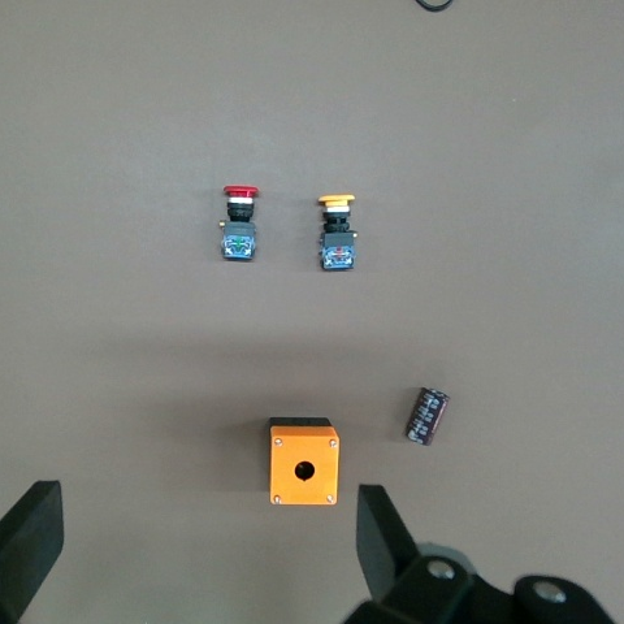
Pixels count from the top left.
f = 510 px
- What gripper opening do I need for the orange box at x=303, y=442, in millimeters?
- around 73 millimeters
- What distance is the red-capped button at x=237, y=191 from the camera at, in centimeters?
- around 53.6 centimeters
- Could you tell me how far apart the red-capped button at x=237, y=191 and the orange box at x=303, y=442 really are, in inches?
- around 10.9 inches
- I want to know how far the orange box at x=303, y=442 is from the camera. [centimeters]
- around 54.0 centimeters
